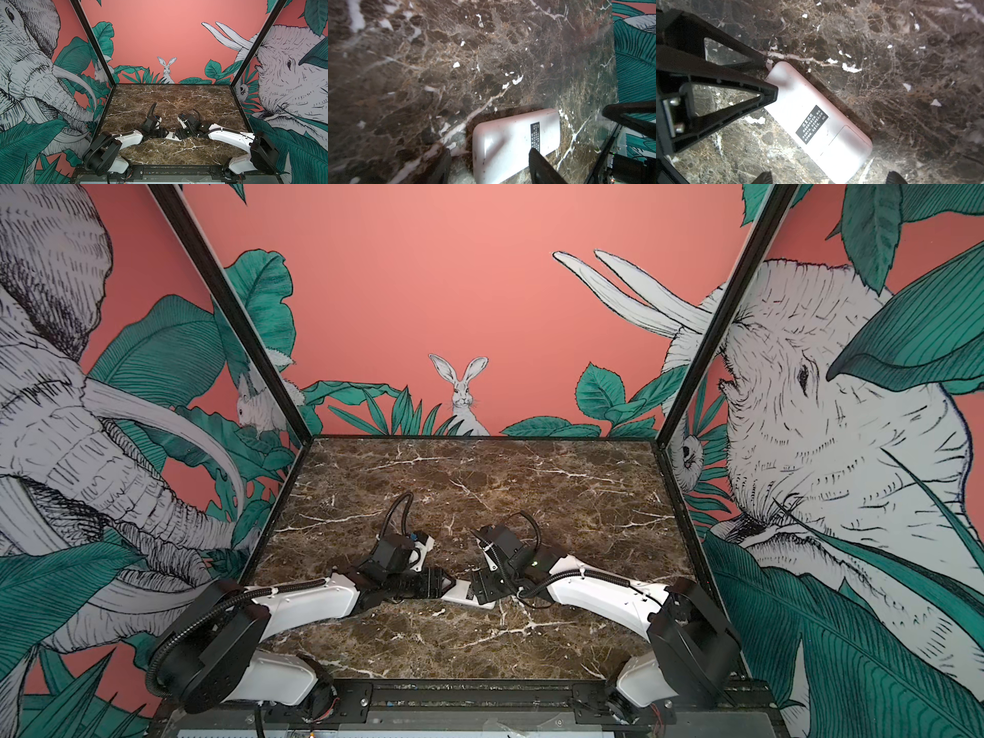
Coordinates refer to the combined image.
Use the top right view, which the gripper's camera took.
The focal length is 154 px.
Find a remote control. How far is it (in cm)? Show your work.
Position in the image: (795, 102)
Edges: (795, 141), (830, 102)
Size in pixels = sqrt((830 - 795)**2 + (141 - 102)**2) = 52 px
Actual size ~ 5.4 cm
Distance from the camera = focal length * actual size / size in pixels = 154 * 5.4 / 52 = 16.0 cm
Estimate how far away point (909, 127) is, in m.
0.149
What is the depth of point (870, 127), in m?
0.159
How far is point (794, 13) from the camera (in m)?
0.182
